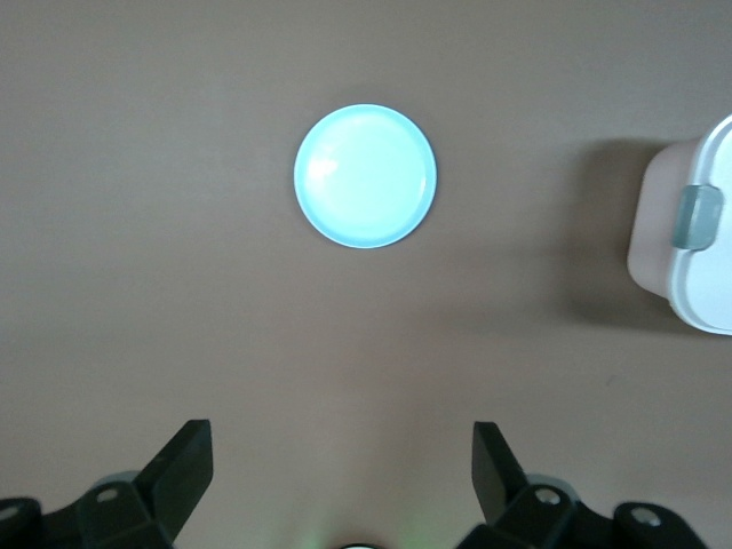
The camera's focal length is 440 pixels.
nearest to cam (the point at (376, 532)|the point at (407, 68)) = The point at (407, 68).
range the point at (504, 97) to the point at (376, 532) = 26 in.
depth at the point at (17, 156) = 24 in.
nearer to lens (the point at (118, 165) / the point at (25, 511)) = The point at (25, 511).
